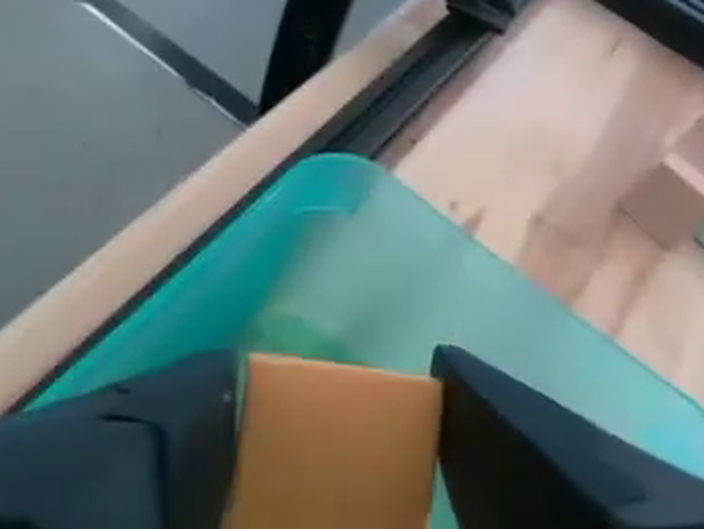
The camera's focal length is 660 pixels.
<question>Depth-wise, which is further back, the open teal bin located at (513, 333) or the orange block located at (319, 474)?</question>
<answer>My answer is the open teal bin.</answer>
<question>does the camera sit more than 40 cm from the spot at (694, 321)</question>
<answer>No.</answer>
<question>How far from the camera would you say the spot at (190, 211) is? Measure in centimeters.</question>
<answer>It's roughly 20.2 cm from the lens.</answer>
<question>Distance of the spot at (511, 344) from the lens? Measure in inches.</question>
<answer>Roughly 7.0 in.</answer>
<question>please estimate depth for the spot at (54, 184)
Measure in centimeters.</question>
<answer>Approximately 114.5 cm.</answer>
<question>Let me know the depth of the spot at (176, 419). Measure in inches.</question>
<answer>Looks like 3.0 in.</answer>
